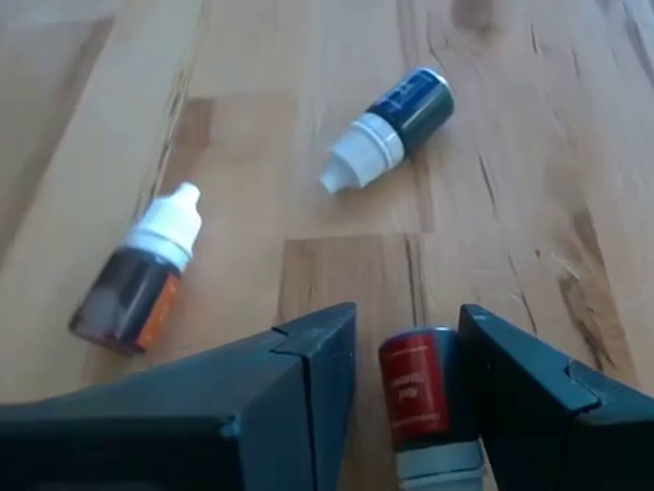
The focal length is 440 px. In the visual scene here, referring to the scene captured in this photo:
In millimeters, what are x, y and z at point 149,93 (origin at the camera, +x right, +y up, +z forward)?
(-61, 52, 159)

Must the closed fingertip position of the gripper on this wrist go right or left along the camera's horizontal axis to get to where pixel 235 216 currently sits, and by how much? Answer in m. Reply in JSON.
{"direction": "left", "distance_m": 0.048}

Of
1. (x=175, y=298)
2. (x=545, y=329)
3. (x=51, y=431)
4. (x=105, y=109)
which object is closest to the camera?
(x=51, y=431)

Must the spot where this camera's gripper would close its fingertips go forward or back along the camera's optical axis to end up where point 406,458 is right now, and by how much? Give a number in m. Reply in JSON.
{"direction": "back", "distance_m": 0.025}

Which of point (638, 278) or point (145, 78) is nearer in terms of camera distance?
point (638, 278)

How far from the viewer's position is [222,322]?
4.55 inches

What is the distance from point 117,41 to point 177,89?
0.040 metres

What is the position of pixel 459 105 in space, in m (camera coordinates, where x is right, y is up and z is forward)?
(0.041, 0.043, 0.132)

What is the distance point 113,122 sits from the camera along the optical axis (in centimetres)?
15.6

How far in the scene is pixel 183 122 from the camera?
15.0 centimetres

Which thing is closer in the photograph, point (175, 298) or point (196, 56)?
point (175, 298)

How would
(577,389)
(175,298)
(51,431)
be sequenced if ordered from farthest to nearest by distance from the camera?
1. (175,298)
2. (577,389)
3. (51,431)

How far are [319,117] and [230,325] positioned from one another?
0.226 feet

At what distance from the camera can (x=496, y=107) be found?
129 millimetres

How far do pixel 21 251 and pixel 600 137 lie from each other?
171mm

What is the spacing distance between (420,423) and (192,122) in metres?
0.117

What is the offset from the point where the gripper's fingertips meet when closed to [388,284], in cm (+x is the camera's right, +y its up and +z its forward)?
(-0.6, 0.9, 0.4)

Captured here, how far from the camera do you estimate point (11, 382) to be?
0.119 meters

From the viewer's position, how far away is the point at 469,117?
129mm

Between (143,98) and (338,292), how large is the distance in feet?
0.332

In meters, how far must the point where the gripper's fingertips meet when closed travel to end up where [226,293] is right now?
0.050

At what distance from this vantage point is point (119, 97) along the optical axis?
6.33 inches

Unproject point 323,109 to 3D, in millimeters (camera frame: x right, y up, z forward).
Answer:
(-1, 43, 141)

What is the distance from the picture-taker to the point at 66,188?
146 mm

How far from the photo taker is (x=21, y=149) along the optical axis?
0.157 metres

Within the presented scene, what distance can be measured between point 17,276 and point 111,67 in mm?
82

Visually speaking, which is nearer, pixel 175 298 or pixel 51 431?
pixel 51 431
